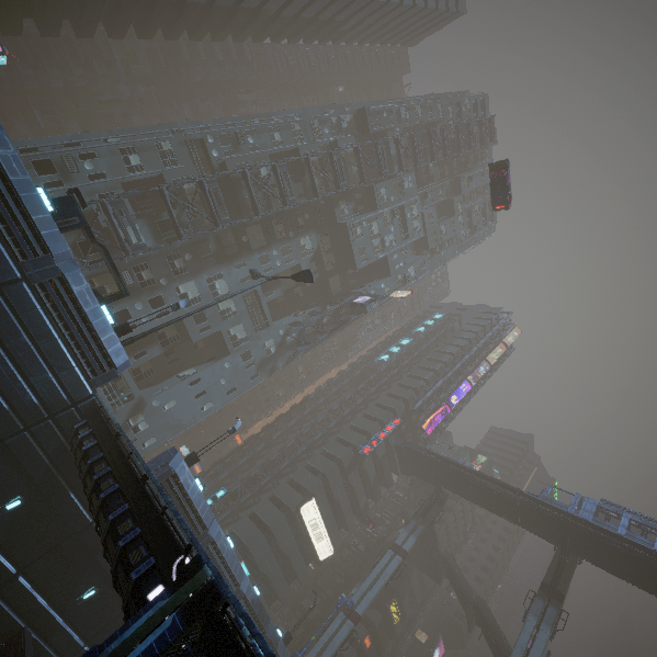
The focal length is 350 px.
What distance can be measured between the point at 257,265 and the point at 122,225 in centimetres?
1366

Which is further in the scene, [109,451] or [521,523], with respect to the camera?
[521,523]

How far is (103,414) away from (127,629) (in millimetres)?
11387

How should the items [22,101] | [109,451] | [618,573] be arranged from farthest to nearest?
[22,101]
[618,573]
[109,451]

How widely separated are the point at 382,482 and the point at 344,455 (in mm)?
12438

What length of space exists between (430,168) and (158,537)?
6014cm

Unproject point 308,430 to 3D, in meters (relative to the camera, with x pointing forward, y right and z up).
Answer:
(54.47, -3.02, -15.81)

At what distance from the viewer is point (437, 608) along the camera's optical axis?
76882mm

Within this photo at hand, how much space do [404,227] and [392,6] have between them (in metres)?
29.2

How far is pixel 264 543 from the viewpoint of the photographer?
4028 centimetres

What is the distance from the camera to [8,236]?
14816mm

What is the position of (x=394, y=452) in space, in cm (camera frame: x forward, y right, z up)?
(5501, 1037, -1946)

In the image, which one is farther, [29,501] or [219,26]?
[219,26]

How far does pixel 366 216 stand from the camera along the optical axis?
142 feet

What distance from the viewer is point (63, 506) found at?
17.0 metres

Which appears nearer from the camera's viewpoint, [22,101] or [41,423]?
[41,423]

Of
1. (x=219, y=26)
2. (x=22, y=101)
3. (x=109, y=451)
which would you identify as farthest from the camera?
(x=22, y=101)

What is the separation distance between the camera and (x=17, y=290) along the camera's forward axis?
49.0ft

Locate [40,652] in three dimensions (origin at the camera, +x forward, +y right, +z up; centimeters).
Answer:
(1716, -1393, -1564)

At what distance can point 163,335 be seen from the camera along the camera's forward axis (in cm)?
3425

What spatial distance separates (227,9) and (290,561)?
2488 inches

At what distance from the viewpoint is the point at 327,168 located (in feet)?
140

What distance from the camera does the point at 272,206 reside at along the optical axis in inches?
1429
